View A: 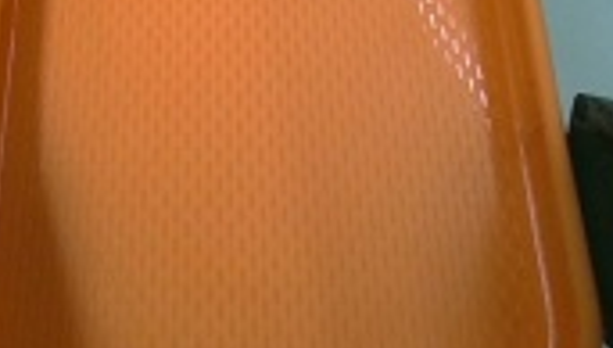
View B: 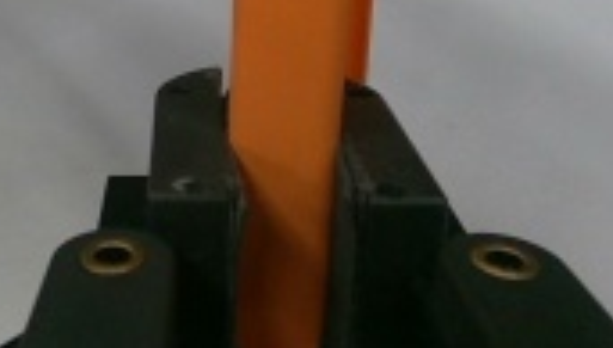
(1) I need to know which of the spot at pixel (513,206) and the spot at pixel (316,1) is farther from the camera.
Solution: The spot at pixel (513,206), I'd say.
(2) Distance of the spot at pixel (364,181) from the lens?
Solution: About 3.1 inches from the camera.
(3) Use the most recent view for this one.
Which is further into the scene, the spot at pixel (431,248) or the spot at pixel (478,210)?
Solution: The spot at pixel (478,210) is the more distant one.
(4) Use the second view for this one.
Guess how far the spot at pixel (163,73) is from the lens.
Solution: Roughly 9.7 inches.
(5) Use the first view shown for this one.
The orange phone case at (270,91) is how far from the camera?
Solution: I'd say 3.9 inches.
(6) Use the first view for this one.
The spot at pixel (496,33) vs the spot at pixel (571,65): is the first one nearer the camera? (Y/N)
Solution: Y
